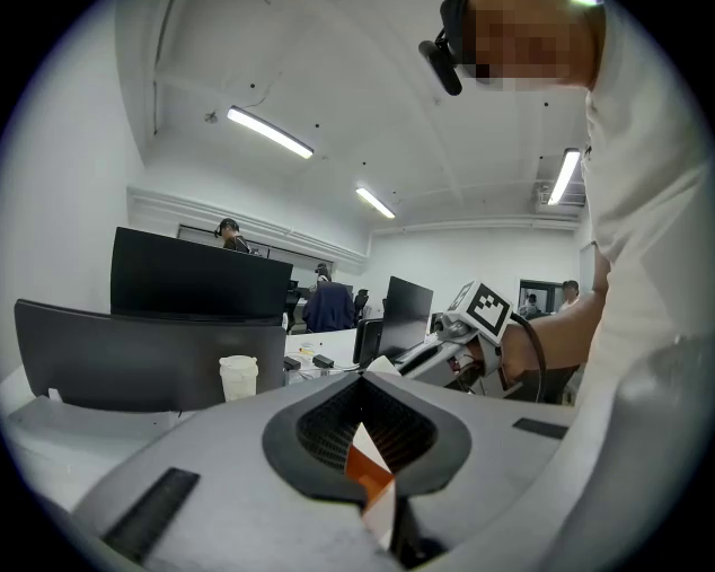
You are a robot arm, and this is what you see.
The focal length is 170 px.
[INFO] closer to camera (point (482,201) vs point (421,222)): Point (482,201).
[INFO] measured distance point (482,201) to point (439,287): 7.2 feet.
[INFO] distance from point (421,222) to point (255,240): 12.7 feet.
